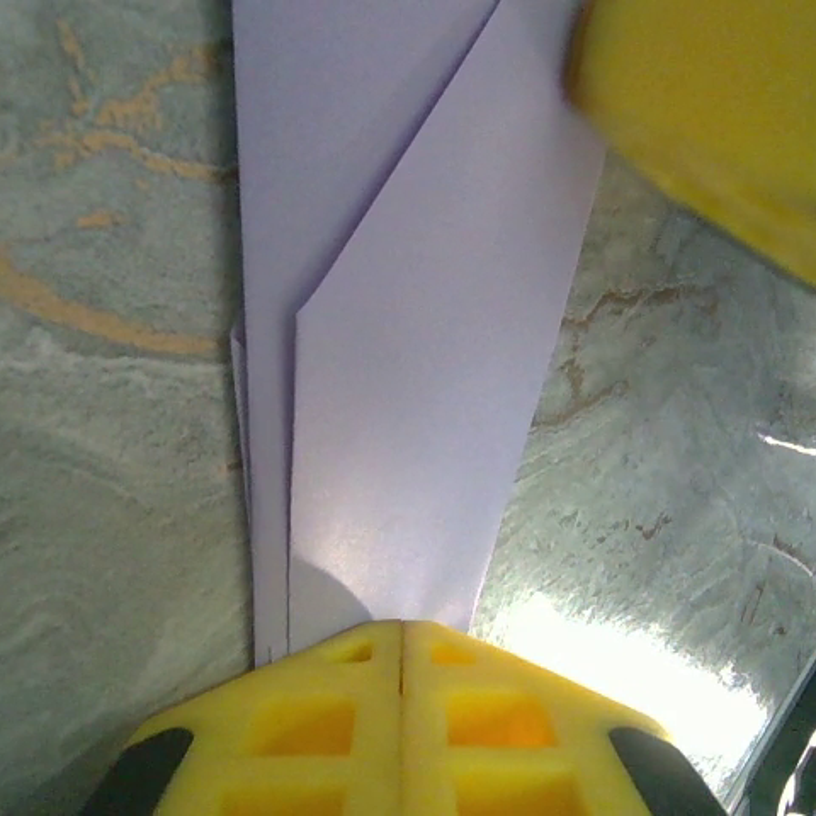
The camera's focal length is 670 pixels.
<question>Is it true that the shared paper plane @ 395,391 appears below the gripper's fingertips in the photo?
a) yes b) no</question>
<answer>b)</answer>
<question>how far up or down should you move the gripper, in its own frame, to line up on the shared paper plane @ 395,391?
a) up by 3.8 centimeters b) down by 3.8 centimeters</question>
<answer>a)</answer>
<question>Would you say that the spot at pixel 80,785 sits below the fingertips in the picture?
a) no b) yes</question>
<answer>b)</answer>
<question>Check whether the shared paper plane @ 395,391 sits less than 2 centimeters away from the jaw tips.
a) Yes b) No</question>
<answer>b)</answer>
